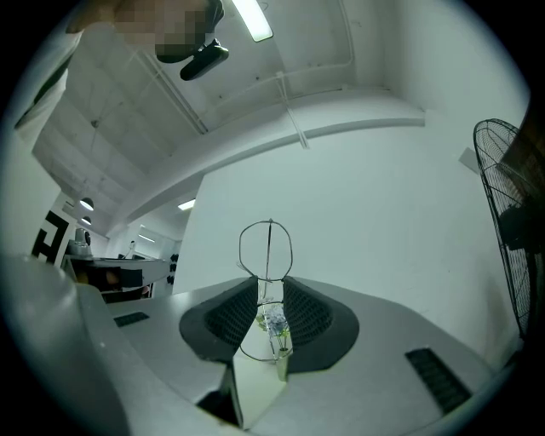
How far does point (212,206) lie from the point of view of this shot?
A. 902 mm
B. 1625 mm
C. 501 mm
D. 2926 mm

A

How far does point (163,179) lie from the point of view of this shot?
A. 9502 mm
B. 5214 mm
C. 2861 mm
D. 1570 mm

D

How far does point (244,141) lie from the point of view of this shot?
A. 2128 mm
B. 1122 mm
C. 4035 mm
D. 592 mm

B

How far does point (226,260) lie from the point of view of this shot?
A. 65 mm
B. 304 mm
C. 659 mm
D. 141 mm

C

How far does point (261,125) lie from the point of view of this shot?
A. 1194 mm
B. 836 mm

A

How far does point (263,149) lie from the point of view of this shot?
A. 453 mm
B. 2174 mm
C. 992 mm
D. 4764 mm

C

